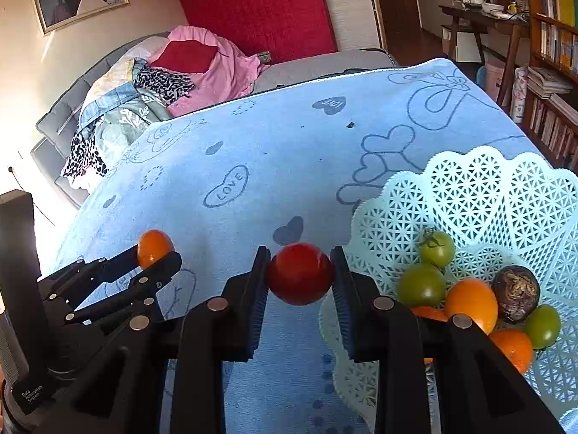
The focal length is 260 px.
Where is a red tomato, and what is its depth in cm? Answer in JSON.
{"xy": [300, 273], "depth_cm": 10.4}
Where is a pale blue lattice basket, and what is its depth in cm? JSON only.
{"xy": [514, 200], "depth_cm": 15.9}
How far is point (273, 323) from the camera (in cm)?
19.1
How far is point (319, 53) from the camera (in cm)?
277.0
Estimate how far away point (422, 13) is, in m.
3.767
